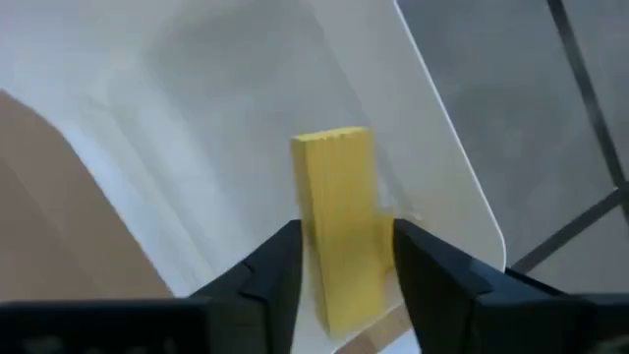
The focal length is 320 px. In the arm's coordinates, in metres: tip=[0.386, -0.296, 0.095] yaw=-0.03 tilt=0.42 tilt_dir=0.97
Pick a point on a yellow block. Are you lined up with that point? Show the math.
Yellow block: at (338, 221)
Spot straight below the gripper: (352, 232)
Offset right in the image ~ -0.007 m
Offset up in the image ~ 0.005 m
Image right, in the arm's axes = (cos(yaw), sin(yaw)) = (cos(-0.03), sin(-0.03)) = (1.000, -0.030)
Image up, in the arm's axes = (-sin(yaw), cos(yaw)) = (0.030, 1.000)
Move = offset right * image right + offset up * image up = -0.007 * (1.000, -0.030) + 0.005 * (0.030, 1.000) = (-0.007, 0.005) m
New position = tip + move = (0.386, -0.296) + (-0.007, 0.005) = (0.379, -0.291) m
Distance to move = sqrt((-0.007)**2 + 0.005**2) = 0.009 m
Lined up (within 0.02 m)? 0.009 < 0.02, so yes
